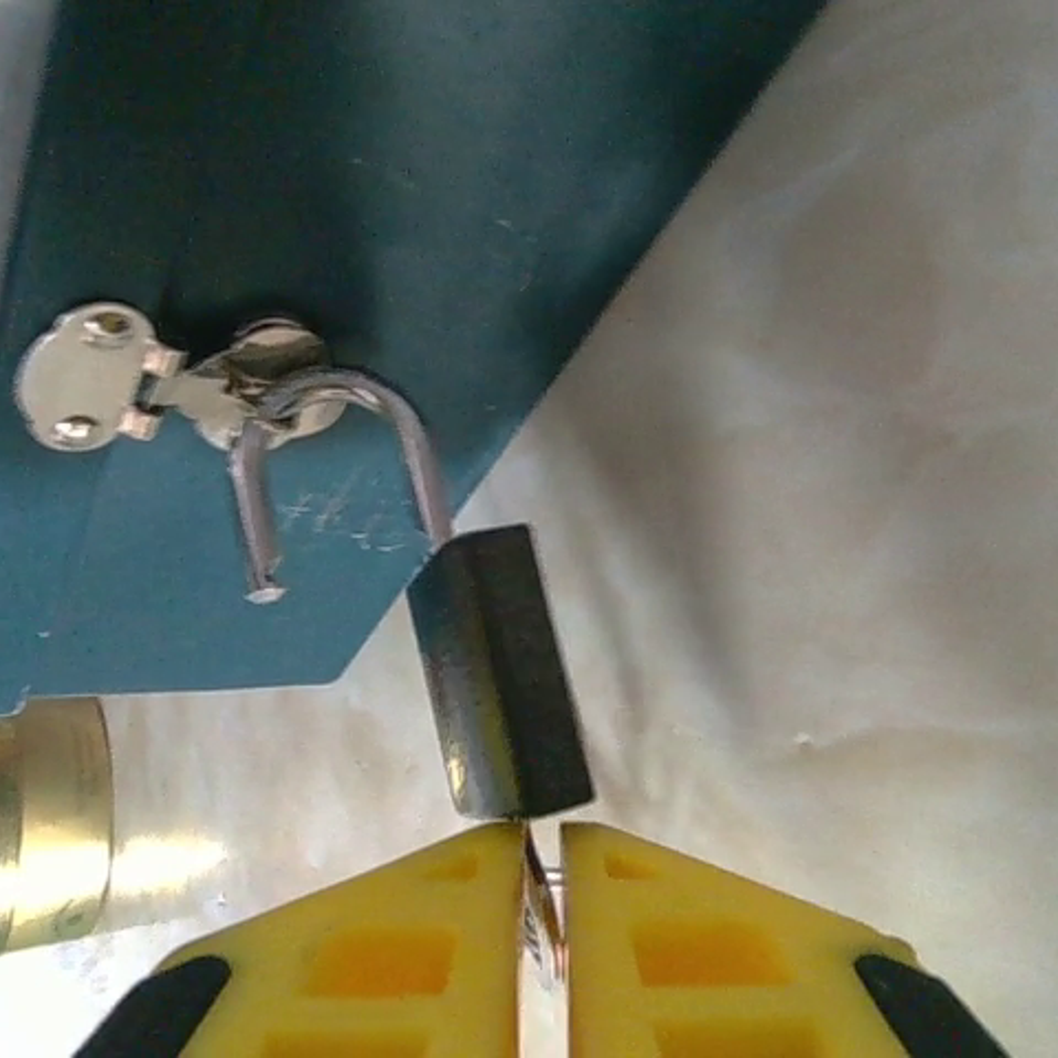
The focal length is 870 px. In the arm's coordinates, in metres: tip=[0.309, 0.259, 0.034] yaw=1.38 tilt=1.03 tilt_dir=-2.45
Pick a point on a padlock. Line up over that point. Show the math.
Padlock: at (501, 673)
Going straight down, the gripper lands at: (696, 835)
Error right in the image ~ 0.006 m, after correcting for the viewing angle (in raw pixels, the point is left of the landing spot)
Error up in the image ~ 0.022 m
Image right, in the arm's axes = (cos(yaw), sin(yaw)) = (cos(1.38), sin(1.38)) = (0.190, 0.982)
Image up, in the arm's axes = (-sin(yaw), cos(yaw)) = (-0.982, 0.190)
Move = error right * image right + error up * image up = 0.006 * (0.190, 0.982) + 0.022 * (-0.982, 0.190) = (-0.020, 0.010) m
New position = tip + move = (0.309, 0.259) + (-0.020, 0.010) = (0.289, 0.269) m
Length of the move = sqrt((-0.020)**2 + 0.010**2) = 0.022 m
Lined up to begin with (within 0.02 m)? 0.022 >= 0.02, so no
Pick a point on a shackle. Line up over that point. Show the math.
Shackle: at (424, 481)
Going straight down, the gripper lands at: (696, 835)
Error right in the image ~ -0.018 m
Error up in the image ~ 0.044 m
Image right, in the arm's axes = (cos(yaw), sin(yaw)) = (cos(1.38), sin(1.38)) = (0.190, 0.982)
Image up, in the arm's axes = (-sin(yaw), cos(yaw)) = (-0.982, 0.190)
Move = error right * image right + error up * image up = -0.018 * (0.190, 0.982) + 0.044 * (-0.982, 0.190) = (-0.047, -0.009) m
New position = tip + move = (0.309, 0.259) + (-0.047, -0.009) = (0.262, 0.250) m
Length of the move = sqrt((-0.047)**2 + (-0.009)**2) = 0.048 m
Lined up to begin with (within 0.02 m)? 0.048 >= 0.02, so no
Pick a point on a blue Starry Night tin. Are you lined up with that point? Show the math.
Blue Starry Night tin: at (384, 199)
Going straight down, the gripper lands at: (696, 835)
Error right in the image ~ -0.006 m
Error up in the image ~ 0.073 m
Image right, in the arm's axes = (cos(yaw), sin(yaw)) = (cos(1.38), sin(1.38)) = (0.190, 0.982)
Image up, in the arm's axes = (-sin(yaw), cos(yaw)) = (-0.982, 0.190)
Move = error right * image right + error up * image up = -0.006 * (0.190, 0.982) + 0.073 * (-0.982, 0.190) = (-0.073, 0.008) m
New position = tip + move = (0.309, 0.259) + (-0.073, 0.008) = (0.236, 0.267) m
Length of the move = sqrt((-0.073)**2 + 0.008**2) = 0.073 m
Lined up (within 0.02 m)? 0.073 >= 0.02, so no
